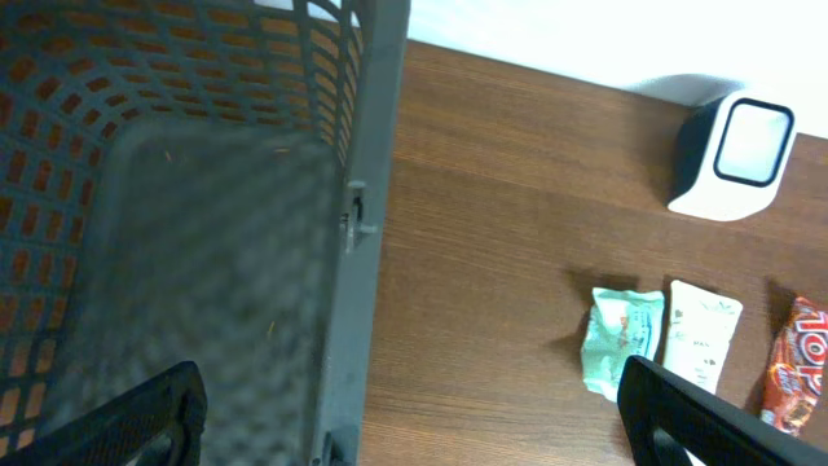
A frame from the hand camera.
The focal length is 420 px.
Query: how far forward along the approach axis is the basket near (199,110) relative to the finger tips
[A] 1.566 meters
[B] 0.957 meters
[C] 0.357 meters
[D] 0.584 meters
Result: [C] 0.357 meters
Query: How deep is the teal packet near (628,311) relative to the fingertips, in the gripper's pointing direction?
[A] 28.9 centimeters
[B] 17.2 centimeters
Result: [A] 28.9 centimeters
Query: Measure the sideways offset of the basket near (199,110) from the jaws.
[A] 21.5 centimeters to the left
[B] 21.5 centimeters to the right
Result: [A] 21.5 centimeters to the left
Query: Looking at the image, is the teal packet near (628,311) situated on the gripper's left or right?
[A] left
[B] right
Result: [B] right
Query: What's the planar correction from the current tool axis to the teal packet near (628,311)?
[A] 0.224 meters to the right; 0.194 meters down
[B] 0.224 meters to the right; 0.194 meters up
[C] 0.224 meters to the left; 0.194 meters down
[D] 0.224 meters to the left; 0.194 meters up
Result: [A] 0.224 meters to the right; 0.194 meters down
